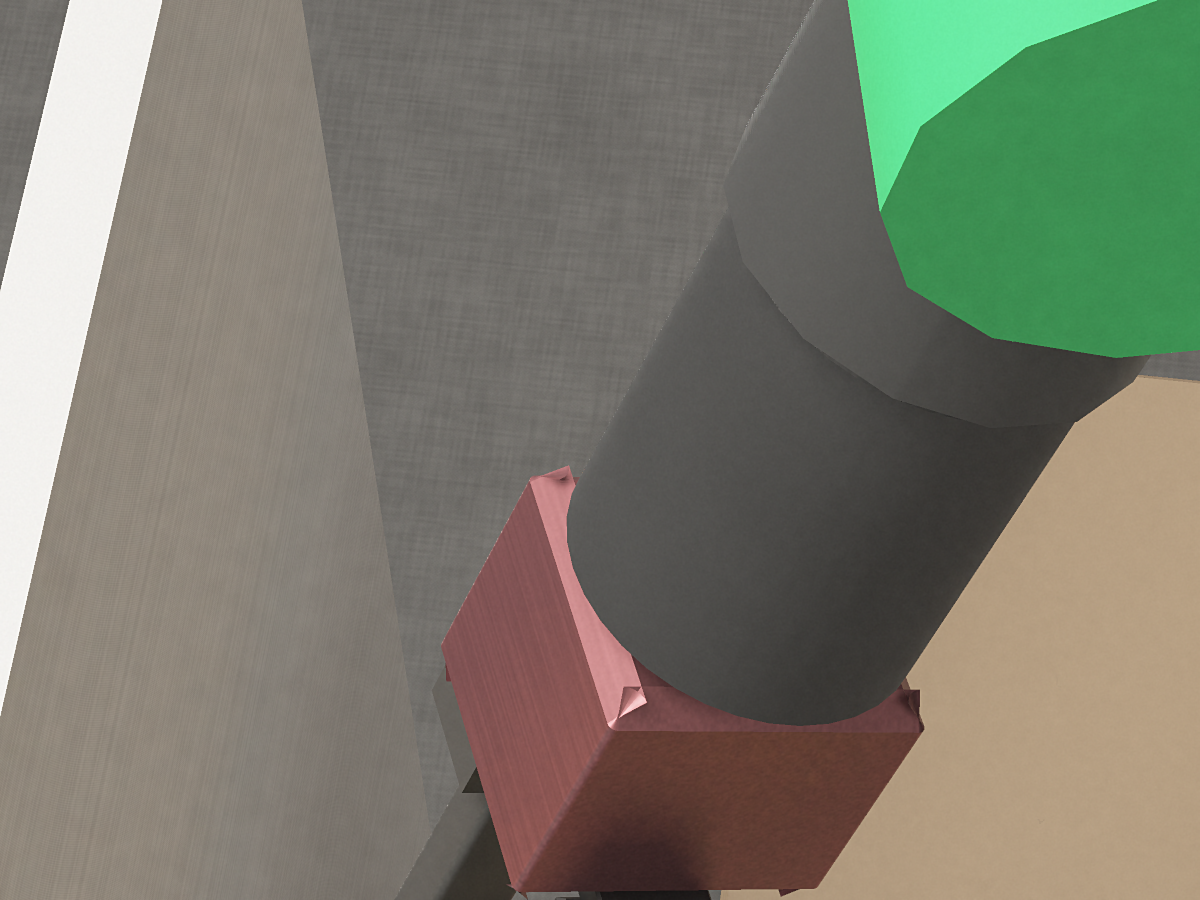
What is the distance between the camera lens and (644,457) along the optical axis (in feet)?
2.029

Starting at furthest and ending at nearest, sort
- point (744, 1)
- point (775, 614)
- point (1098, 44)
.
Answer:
point (744, 1), point (775, 614), point (1098, 44)

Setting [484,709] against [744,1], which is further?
[744,1]

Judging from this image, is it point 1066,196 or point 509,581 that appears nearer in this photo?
point 1066,196

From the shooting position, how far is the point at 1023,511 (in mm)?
1175

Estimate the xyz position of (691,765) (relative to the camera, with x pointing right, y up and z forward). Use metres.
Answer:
(0.014, -0.047, 0.643)

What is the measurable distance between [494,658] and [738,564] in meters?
0.069

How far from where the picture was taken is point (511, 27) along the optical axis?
2.188 meters

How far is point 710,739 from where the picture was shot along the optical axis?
639 millimetres

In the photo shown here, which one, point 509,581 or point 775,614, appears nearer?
point 775,614

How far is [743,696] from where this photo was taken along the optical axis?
627mm

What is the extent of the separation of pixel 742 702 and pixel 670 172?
1.524 meters

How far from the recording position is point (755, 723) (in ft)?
2.101

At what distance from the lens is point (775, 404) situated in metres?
0.593

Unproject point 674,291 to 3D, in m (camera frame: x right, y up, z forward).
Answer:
(0.036, 0.077, 2.109)

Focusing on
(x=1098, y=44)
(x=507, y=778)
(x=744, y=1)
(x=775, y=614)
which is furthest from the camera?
(x=744, y=1)

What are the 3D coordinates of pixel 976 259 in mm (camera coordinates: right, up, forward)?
(47, 24, 543)

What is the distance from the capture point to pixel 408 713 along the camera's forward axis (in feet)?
4.816

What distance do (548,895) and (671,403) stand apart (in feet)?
4.460

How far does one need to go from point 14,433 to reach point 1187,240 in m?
0.393

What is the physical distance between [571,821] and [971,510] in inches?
3.36

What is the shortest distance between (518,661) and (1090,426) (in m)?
0.550

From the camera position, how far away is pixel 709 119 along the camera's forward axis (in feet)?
7.078
